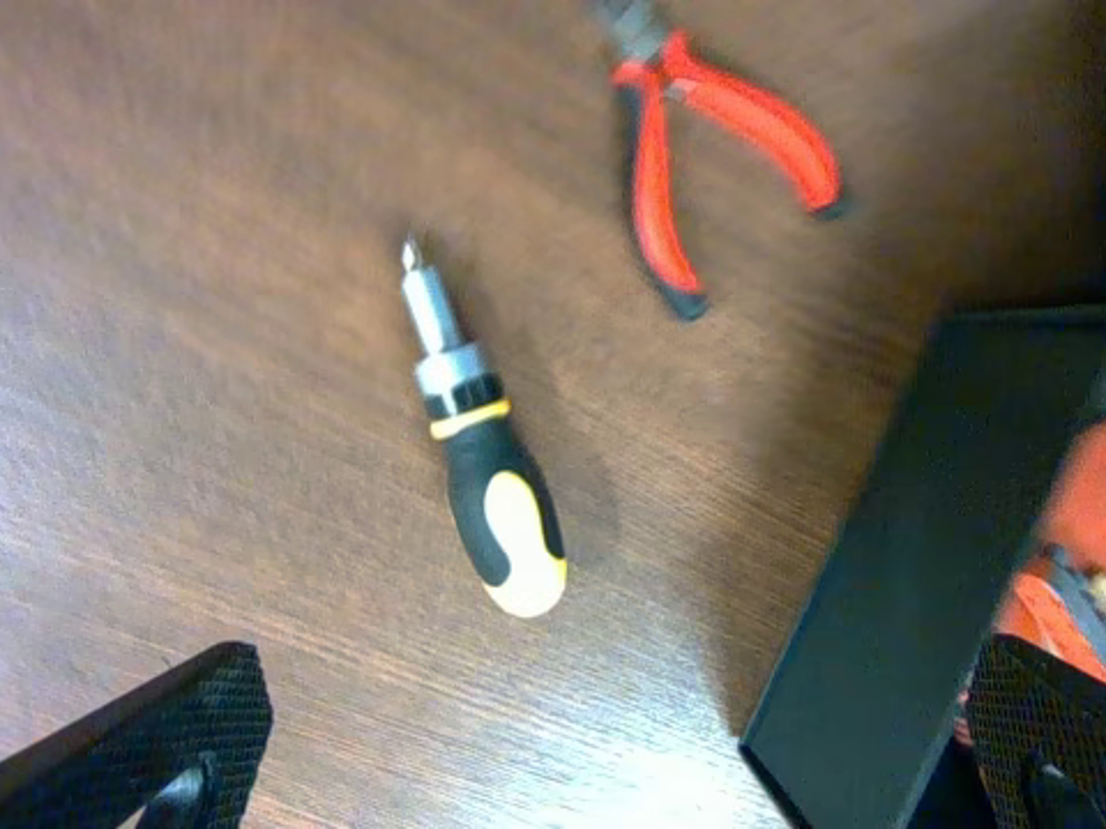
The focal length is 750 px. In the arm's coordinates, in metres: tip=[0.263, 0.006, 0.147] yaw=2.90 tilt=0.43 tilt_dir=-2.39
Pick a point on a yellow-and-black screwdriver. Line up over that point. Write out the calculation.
Yellow-and-black screwdriver: at (496, 484)
Spot straight below the gripper: (513, 488)
Gap right in the image ≈ -0.004 m
Gap up in the image ≈ 0.001 m
Image right, in the arm's axes = (cos(yaw), sin(yaw)) = (cos(2.90), sin(2.90)) = (-0.971, 0.239)
Image up, in the arm's axes = (-sin(yaw), cos(yaw)) = (-0.239, -0.971)
Move = gap right × image right + gap up × image up = -0.004 × (-0.971, 0.239) + 0.001 × (-0.239, -0.971) = (0.004, -0.002) m
Target = tip + move = (0.263, 0.006) + (0.004, -0.002) = (0.267, 0.004) m
Distance to move = √(0.004² + (-0.002)²) = 0.004 m
Already lined up (within 0.02 m)? 0.004 < 0.02, so yes
